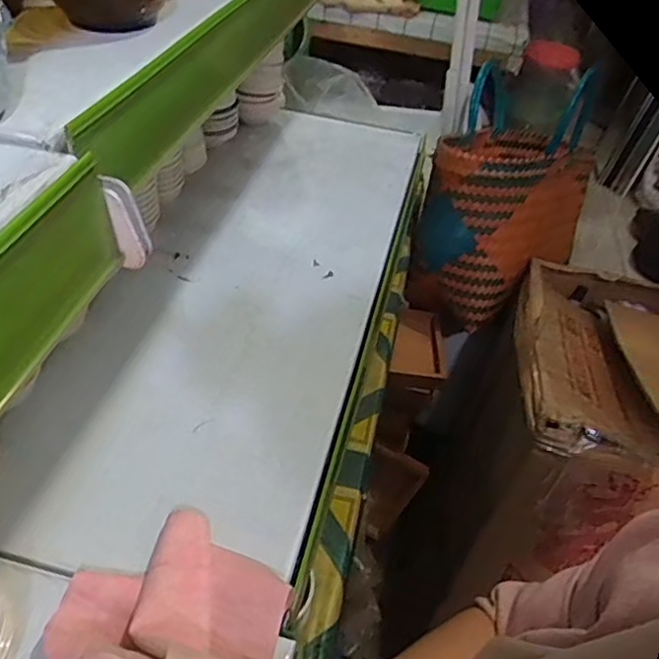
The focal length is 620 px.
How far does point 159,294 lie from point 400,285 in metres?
0.399

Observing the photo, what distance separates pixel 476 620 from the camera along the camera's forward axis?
0.452 metres

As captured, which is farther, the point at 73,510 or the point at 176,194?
the point at 176,194

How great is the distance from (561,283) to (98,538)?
848 millimetres

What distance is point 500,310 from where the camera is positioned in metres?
1.033

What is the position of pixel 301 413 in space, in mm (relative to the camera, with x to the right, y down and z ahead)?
(-28, 83, 609)

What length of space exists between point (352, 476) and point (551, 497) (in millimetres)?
297

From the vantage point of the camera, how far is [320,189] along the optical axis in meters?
0.895

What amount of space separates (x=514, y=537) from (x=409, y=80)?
1752 millimetres

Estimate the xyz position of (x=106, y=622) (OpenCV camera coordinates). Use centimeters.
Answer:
(-15.9, 20.9, 44.2)

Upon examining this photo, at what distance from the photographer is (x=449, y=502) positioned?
1.103 metres

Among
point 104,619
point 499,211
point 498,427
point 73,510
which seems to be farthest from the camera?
point 498,427

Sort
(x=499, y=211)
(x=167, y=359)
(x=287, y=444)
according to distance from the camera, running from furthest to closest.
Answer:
(x=499, y=211)
(x=167, y=359)
(x=287, y=444)

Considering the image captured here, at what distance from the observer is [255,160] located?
963 millimetres

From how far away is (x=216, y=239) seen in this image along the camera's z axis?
815 mm

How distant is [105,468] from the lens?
0.535 metres

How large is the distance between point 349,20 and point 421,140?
1.293m

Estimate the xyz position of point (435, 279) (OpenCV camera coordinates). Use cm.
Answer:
(17.1, -8.0, 100.1)

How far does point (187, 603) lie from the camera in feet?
1.452

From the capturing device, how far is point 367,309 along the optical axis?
2.334ft

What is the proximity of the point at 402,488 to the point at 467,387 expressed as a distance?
0.753 ft

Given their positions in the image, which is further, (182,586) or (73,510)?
(73,510)

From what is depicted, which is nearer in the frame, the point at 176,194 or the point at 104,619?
the point at 104,619
